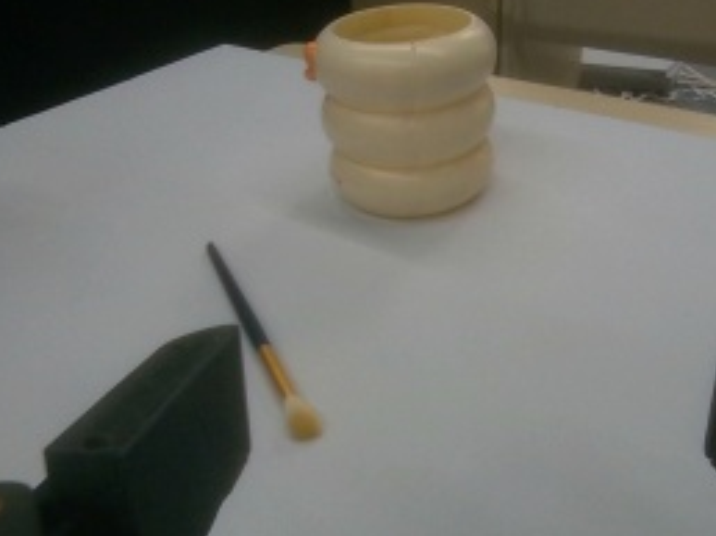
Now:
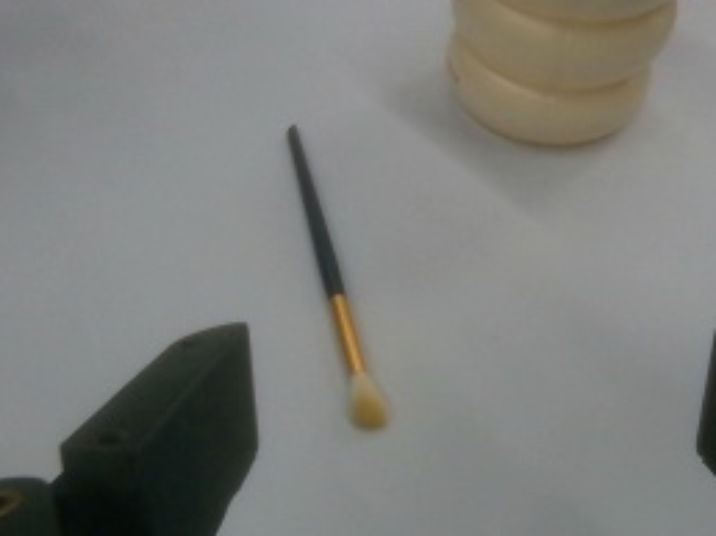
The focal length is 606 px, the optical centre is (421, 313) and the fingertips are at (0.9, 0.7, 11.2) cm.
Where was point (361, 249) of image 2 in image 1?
[279, 311]
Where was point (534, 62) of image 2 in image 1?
[393, 150]
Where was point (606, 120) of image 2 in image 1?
[466, 185]
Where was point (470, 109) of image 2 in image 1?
[355, 203]
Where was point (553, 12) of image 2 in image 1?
[395, 107]
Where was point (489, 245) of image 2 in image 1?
[390, 291]
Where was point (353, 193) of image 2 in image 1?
[267, 276]
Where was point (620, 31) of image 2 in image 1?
[452, 112]
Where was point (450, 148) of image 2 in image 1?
[345, 233]
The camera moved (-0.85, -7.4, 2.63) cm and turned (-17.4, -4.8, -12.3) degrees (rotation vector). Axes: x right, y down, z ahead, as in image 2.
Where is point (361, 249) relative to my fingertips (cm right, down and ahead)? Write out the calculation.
Same point in image 1: (279, 311)
Lens distortion: small
With the camera's turn undone = (279, 311) rotated by (17.4, 4.8, 12.3) degrees = (349, 97)
Parallax in y = 97 - 249 = -152 px
Pixels from centre = 97 - 313 = -216 px
Depth = (focal length * move down - pixels from centre * move ahead) / parallax = (606 * (-7.4) - (-216) * 2.63) / (-152) = (-4484.4 - (-568.08)) / (-152) = -3916.32 / (-152) = 25.8 cm
Right of the camera = (x - centre x) * depth / focal length = (361 - 421) * 25.8 / 606 = -2.6 cm
Down from the camera = (y - centre y) * depth / focal length = (249 - 313) * 25.8 / 606 = -2.7 cm
Offset = (right, down, depth) - fingertips = (-2.6, -2.7, 25.8) - (0.9, 0.7, 11.2) = (-3.5, -3.4, 14.6) cm
Between the fingers? no
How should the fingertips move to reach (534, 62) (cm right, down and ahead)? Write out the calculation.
Same point in image 1: (393, 150)
Lens distortion: small
With the camera's turn undone = (393, 150) rotated by (17.4, 4.8, 12.3) degrees = (506, -68)
Parallax in y = -68 - 62 = -130 px
Pixels from centre = -68 - 313 = -381 px
Depth = (focal length * move down - pixels from centre * move ahead) / parallax = (606 * (-7.4) - (-381) * 2.63) / (-130) = (-4484.4 - (-1002.03)) / (-130) = -3482.37 / (-130) = 26.8 cm
Right of the camera = (x - centre x) * depth / focal length = (534 - 421) * 26.8 / 606 = 5.0 cm
Down from the camera = (y - centre y) * depth / focal length = (62 - 313) * 26.8 / 606 = -11.1 cm
Offset = (right, down, depth) - fingertips = (5.0, -11.1, 26.8) - (0.9, 0.7, 11.2) = (4.1, -11.8, 15.6) cm
Between the fingers? no
